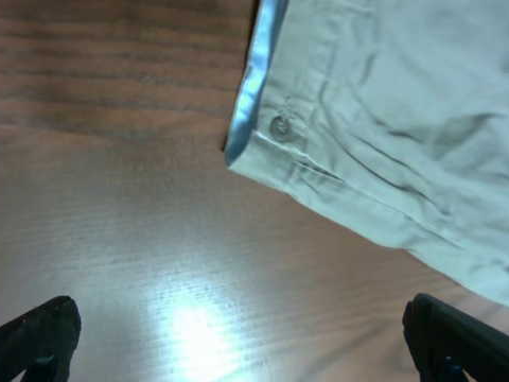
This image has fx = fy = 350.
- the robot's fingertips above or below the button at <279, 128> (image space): below
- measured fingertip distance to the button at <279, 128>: 0.17 metres
